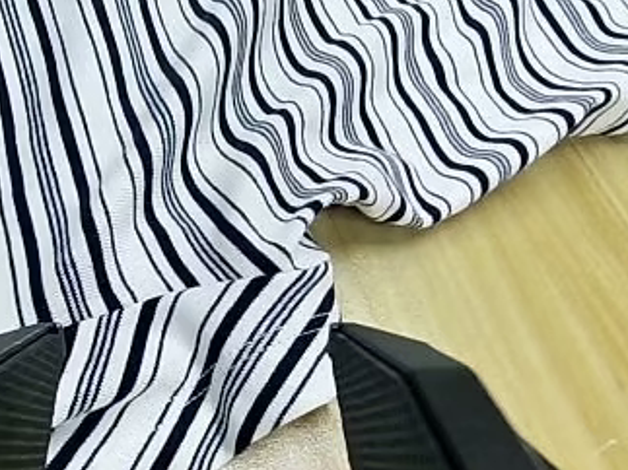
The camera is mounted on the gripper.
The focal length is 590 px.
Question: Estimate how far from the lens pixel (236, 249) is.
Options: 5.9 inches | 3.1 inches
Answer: 5.9 inches

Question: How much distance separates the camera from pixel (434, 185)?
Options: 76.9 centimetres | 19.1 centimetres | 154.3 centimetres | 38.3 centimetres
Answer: 19.1 centimetres

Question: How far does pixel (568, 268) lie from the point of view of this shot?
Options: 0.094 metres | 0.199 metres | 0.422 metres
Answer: 0.199 metres

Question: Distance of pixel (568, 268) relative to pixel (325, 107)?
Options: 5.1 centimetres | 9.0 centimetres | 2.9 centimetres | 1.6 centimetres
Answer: 9.0 centimetres

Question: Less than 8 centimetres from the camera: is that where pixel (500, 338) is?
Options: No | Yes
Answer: No

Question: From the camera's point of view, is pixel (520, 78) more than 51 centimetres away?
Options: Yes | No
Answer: No

